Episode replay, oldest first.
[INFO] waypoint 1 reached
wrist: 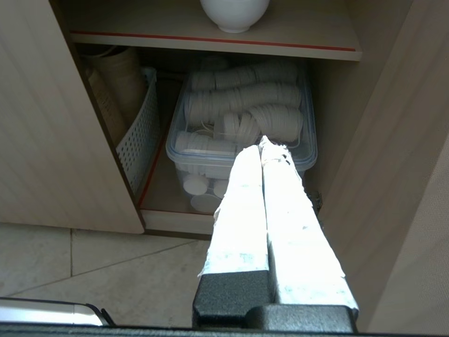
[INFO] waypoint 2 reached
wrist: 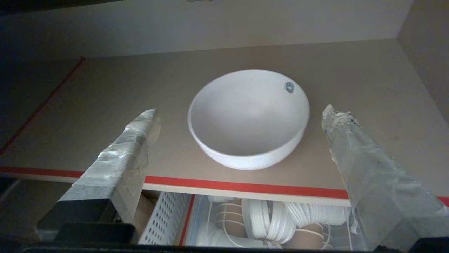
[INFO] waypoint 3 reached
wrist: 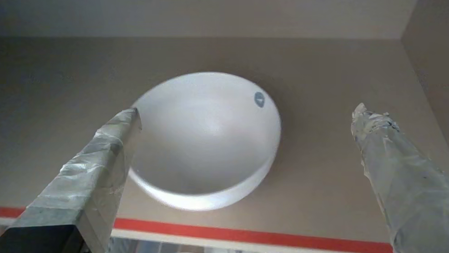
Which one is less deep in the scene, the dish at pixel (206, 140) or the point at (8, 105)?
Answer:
The dish at pixel (206, 140).
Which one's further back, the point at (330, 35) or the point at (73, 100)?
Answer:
The point at (330, 35).
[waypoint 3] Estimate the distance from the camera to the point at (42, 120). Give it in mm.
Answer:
About 314 mm.
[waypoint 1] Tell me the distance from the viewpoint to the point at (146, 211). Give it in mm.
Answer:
About 732 mm.
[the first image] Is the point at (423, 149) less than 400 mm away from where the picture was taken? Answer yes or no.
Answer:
Yes.
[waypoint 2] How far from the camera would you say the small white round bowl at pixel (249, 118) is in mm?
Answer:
About 277 mm.
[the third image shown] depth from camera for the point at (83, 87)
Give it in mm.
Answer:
About 346 mm.
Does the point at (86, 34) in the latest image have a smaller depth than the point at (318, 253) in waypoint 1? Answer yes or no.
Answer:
No.
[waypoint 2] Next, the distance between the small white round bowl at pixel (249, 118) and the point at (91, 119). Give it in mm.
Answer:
About 245 mm.
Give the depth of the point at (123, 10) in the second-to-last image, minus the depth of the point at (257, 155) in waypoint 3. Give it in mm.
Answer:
148 mm.
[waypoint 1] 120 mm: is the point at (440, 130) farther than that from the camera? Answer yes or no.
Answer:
Yes.
